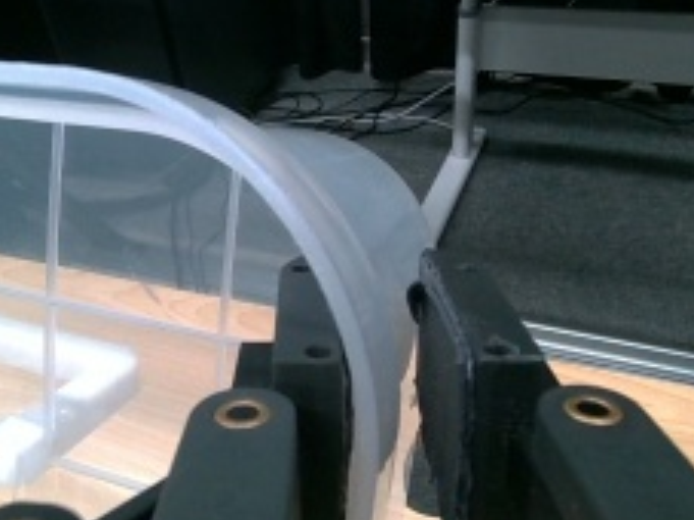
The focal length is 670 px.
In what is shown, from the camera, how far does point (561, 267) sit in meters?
1.399

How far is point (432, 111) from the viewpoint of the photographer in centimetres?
188.9

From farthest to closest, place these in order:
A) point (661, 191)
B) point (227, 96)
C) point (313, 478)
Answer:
point (227, 96)
point (661, 191)
point (313, 478)

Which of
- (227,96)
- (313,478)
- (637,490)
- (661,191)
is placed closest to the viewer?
(637,490)

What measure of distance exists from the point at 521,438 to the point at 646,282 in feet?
4.612

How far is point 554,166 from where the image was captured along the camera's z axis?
1.676 metres

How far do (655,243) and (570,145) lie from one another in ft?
1.338

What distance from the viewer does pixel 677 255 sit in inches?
55.27

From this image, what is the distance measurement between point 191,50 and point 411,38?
2.338 feet

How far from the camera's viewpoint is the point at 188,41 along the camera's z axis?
151.6 cm

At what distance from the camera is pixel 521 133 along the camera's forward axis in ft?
5.909

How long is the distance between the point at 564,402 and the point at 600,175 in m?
1.683

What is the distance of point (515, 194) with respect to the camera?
5.251ft

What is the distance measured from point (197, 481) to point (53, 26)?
161.2 cm

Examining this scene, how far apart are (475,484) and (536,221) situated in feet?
4.921

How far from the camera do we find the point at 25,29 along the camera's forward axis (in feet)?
4.573

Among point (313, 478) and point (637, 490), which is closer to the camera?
point (637, 490)

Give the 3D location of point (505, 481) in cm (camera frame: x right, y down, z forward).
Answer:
(1.9, 2.6, 7.9)

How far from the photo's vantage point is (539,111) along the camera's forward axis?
1.874m

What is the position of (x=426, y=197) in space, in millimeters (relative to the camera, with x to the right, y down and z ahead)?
(182, -145, 1546)

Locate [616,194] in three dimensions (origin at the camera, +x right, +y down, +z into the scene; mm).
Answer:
(629, -154, 1575)

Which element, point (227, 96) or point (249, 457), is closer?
point (249, 457)
